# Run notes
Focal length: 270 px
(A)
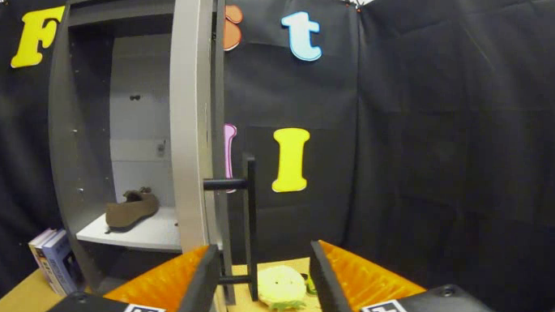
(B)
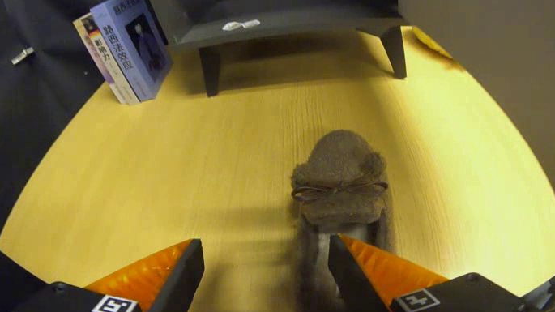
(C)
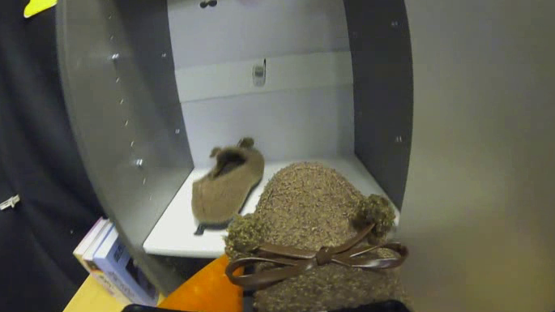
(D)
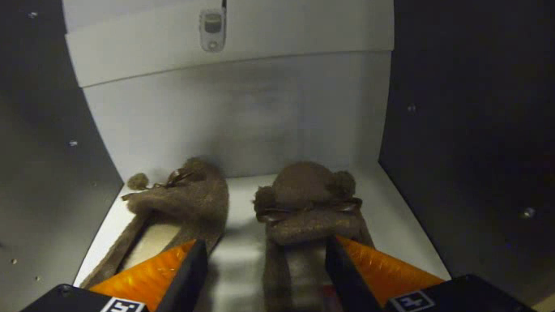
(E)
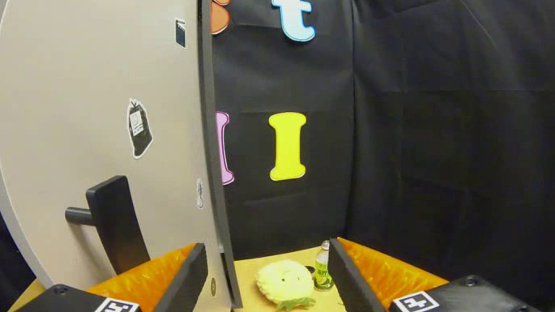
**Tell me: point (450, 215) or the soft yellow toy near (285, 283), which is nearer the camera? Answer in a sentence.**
Of point (450, 215) and the soft yellow toy near (285, 283), the lower depth value goes to the soft yellow toy near (285, 283).

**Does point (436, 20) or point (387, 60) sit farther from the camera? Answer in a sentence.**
Looking at point (436, 20) and point (387, 60), the one further back is point (387, 60).

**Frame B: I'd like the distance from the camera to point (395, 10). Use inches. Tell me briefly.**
Point (395, 10) lies at roughly 11.9 inches from the camera.

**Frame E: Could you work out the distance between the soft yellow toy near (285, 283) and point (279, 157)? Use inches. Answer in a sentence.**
The Euclidean distance from the soft yellow toy near (285, 283) to point (279, 157) measures 22.7 inches.

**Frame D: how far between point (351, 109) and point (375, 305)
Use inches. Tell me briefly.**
As the crow flies, point (351, 109) to point (375, 305) is 9.7 inches.

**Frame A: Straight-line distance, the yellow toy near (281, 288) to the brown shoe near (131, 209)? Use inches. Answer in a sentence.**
The yellow toy near (281, 288) and the brown shoe near (131, 209) are 17.3 inches apart.

